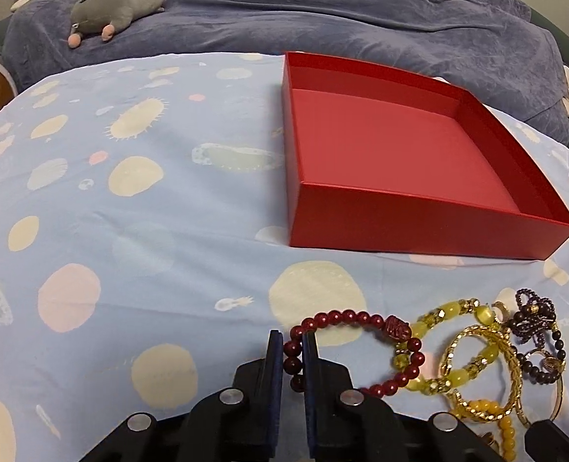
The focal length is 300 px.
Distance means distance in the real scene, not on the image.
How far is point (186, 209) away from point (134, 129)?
0.132 metres

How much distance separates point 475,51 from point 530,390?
50.92 inches

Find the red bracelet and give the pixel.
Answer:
(355, 349)

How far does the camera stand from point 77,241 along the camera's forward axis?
16.8 centimetres

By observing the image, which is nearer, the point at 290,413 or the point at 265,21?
the point at 290,413

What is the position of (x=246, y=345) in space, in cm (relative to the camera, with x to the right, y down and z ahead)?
(-1.9, 5.5, 13.9)

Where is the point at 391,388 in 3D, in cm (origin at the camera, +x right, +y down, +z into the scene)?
(5.1, 7.3, 12.2)

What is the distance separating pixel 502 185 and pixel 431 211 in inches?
7.49

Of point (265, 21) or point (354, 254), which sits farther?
point (265, 21)

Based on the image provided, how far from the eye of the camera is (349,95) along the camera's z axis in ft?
1.094

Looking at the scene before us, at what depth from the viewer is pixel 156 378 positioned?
123 mm

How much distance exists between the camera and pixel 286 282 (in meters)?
0.164

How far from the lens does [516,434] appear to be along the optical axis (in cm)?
10.8

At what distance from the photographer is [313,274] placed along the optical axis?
0.168 m

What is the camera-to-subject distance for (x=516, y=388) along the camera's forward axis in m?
0.119

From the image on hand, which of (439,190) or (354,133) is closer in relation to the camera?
(439,190)

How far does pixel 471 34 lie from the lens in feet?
2.949

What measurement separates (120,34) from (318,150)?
93.2cm
